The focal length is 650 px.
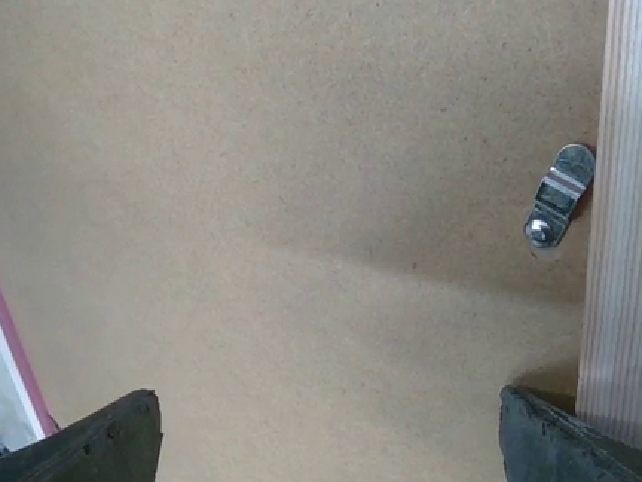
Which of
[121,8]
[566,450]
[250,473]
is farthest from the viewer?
[250,473]

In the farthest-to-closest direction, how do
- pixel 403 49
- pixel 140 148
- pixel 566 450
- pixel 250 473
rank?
pixel 250 473 > pixel 140 148 > pixel 403 49 > pixel 566 450

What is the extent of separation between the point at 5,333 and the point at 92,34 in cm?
21.5

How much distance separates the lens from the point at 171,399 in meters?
0.27

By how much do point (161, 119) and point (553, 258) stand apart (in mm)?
126

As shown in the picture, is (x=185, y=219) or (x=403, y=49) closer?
(x=403, y=49)

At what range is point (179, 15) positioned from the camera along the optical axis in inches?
7.06

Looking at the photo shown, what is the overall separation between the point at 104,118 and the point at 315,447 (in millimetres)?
131

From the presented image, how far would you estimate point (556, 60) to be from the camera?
12.1 centimetres

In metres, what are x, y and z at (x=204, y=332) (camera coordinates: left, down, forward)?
(0.042, 0.033, 0.233)

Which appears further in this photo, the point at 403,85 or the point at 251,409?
the point at 251,409

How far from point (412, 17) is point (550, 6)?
1.15 inches

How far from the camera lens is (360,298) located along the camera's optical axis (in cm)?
17.4

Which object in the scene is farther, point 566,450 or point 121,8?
point 121,8

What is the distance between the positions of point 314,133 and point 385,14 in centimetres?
3.5

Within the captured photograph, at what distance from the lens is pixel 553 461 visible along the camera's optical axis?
4.27 inches

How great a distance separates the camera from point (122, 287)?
26.1cm

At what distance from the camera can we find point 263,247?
193 millimetres

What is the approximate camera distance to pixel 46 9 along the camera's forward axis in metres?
0.22

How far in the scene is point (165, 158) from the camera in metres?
0.21

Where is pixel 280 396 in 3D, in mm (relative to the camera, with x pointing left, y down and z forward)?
(14, 53, 216)

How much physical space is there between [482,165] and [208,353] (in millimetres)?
137

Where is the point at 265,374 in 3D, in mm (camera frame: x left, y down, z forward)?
(19, 45, 217)
